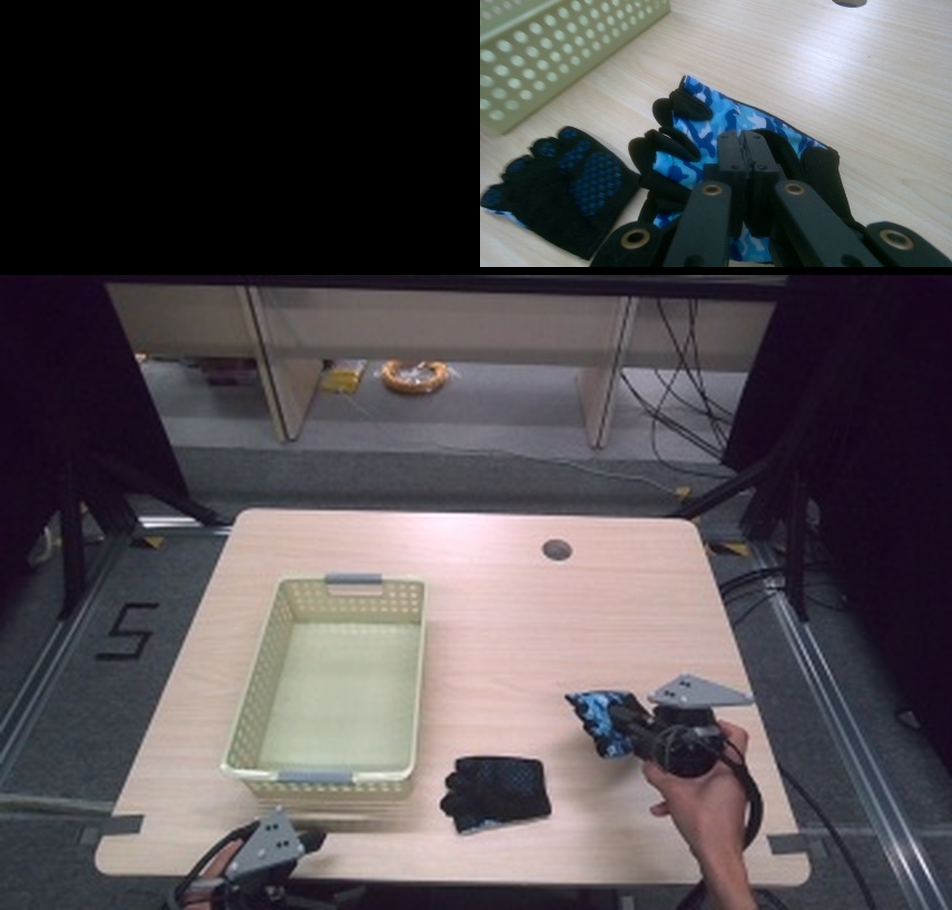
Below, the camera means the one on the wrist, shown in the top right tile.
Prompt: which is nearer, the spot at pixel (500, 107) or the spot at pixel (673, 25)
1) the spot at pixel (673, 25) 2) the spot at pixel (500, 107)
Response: 2

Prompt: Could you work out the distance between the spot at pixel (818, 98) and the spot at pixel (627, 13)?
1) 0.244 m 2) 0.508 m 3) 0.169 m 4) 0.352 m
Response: 1

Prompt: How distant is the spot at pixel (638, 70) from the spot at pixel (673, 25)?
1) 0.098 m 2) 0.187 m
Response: 1

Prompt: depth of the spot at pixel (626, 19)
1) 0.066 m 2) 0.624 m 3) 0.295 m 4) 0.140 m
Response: 3

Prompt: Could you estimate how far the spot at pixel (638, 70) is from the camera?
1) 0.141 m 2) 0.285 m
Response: 2

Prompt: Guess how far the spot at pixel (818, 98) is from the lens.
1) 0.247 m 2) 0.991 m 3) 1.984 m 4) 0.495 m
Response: 1

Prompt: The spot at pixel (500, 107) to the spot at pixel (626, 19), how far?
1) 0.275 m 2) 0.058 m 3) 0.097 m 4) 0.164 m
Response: 4

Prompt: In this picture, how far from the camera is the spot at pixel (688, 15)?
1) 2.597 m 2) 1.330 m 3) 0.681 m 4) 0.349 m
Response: 4

